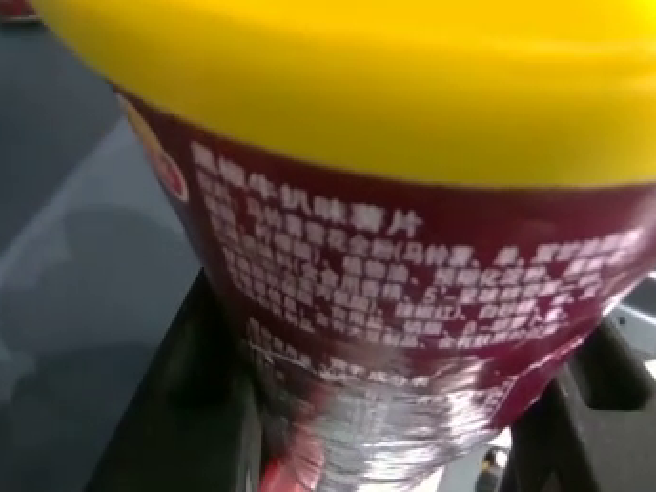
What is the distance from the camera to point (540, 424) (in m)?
0.086

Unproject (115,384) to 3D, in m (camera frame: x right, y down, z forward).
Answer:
(-0.071, 0.046, 0.208)

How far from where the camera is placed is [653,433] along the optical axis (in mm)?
75

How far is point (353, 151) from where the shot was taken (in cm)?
3.6

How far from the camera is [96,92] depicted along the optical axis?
263 millimetres

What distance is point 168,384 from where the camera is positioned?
0.261ft

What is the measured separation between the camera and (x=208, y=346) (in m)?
0.085

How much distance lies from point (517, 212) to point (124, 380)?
194 millimetres

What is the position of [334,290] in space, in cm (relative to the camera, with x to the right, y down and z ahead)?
(0.1, 0.4, 5.0)

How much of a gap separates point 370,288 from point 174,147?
18 millimetres

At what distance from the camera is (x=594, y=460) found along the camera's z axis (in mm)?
72

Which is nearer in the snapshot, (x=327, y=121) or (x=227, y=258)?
(x=327, y=121)

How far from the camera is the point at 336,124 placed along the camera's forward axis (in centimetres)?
3.5

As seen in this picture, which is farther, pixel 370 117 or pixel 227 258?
pixel 227 258

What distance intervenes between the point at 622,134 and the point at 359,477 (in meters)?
0.085

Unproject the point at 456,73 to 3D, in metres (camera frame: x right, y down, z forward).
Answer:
(0.007, -0.009, 0.033)

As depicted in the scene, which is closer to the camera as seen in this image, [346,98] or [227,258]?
[346,98]

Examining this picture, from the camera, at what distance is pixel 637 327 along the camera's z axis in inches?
16.99
